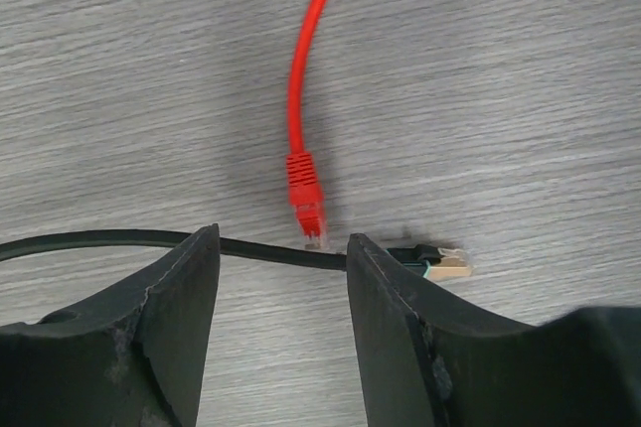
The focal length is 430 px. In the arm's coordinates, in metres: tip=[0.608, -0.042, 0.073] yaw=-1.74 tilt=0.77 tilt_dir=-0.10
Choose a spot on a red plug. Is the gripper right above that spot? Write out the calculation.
Red plug: at (306, 191)
Going straight down, the gripper lands at: (287, 214)
Gap right in the image ≈ 0.009 m
Gap up in the image ≈ 0.013 m
Image right, in the arm's axes = (cos(yaw), sin(yaw)) = (cos(-1.74), sin(-1.74)) = (-0.168, -0.986)
Image up, in the arm's axes = (-sin(yaw), cos(yaw)) = (0.986, -0.168)
Move = gap right · image right + gap up · image up = 0.009 · (-0.168, -0.986) + 0.013 · (0.986, -0.168) = (0.011, -0.011) m
New position = tip + move = (0.608, -0.042) + (0.011, -0.011) = (0.619, -0.053) m
Length of the move = √(0.011² + (-0.011)²) = 0.016 m
Lined up (within 0.02 m)? 0.016 < 0.02, so yes
